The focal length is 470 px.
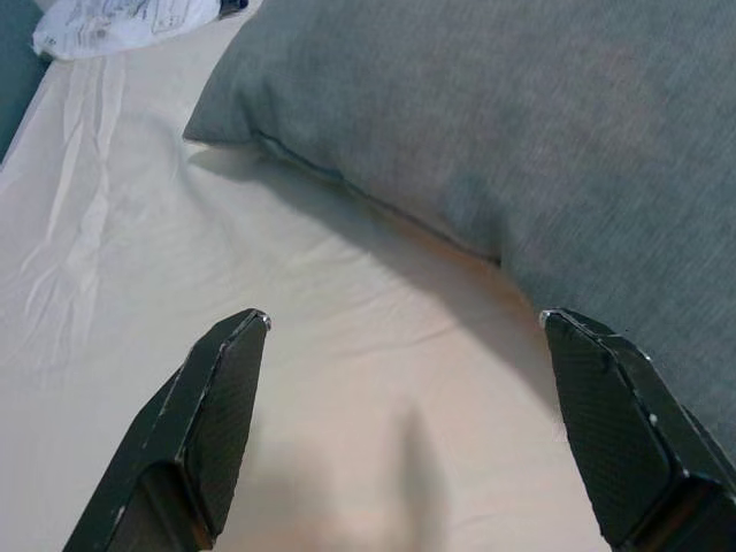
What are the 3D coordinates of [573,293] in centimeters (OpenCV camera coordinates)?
(6.9, 0.6, 15.9)

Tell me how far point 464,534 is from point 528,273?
0.104 m

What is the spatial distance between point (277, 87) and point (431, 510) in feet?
0.744

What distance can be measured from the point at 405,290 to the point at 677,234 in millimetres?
139

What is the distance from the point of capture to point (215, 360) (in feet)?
0.266

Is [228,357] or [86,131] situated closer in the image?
[228,357]

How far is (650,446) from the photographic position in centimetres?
6.9

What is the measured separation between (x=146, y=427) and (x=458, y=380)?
0.547 feet

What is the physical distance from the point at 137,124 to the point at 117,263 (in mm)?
185

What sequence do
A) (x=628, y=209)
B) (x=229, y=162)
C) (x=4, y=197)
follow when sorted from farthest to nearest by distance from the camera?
(x=4, y=197)
(x=229, y=162)
(x=628, y=209)

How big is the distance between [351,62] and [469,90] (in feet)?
0.230

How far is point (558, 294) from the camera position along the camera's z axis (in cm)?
16.4

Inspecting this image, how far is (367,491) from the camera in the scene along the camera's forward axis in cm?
20.3

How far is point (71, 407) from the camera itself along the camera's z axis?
285mm

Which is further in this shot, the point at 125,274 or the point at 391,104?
the point at 125,274

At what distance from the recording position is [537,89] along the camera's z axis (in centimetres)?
16.3

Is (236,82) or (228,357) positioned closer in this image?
(228,357)

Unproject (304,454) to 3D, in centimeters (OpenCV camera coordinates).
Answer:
(-3.2, 8.4, 22.1)

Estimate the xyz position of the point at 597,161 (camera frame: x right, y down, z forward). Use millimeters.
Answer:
(73, -37, 150)

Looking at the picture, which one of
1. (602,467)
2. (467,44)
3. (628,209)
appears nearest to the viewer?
(602,467)

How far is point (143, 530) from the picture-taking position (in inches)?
2.45

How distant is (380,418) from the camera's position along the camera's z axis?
0.220 metres

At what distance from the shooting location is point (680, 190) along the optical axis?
136 millimetres
